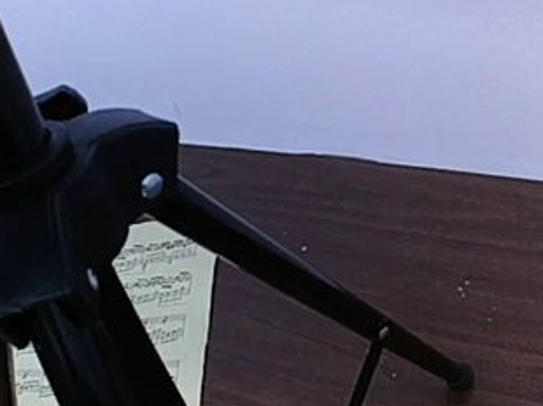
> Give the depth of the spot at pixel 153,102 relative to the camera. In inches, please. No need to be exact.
28 in
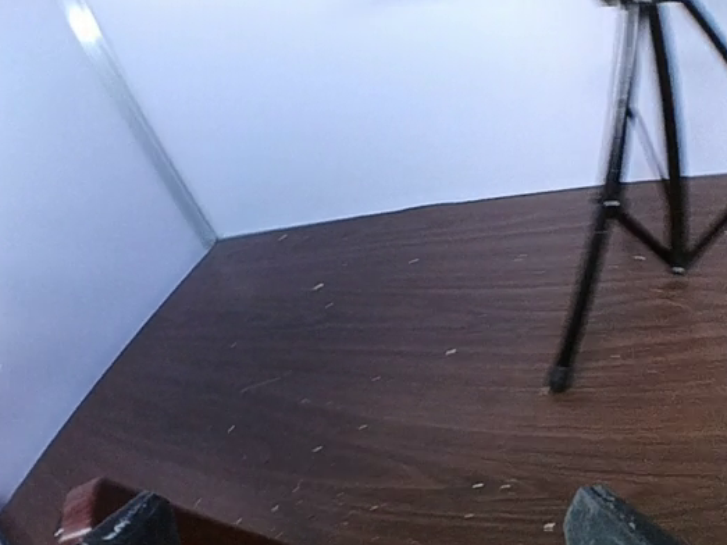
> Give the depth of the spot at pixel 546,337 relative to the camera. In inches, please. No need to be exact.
16 in
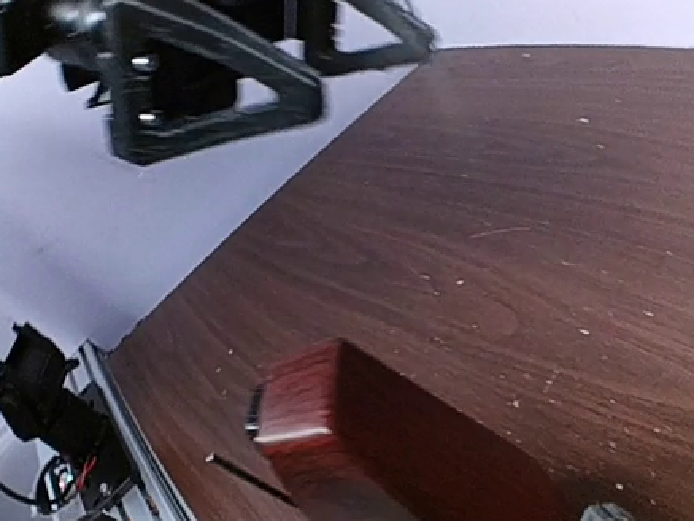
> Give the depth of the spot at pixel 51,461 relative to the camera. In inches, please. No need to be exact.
21 in
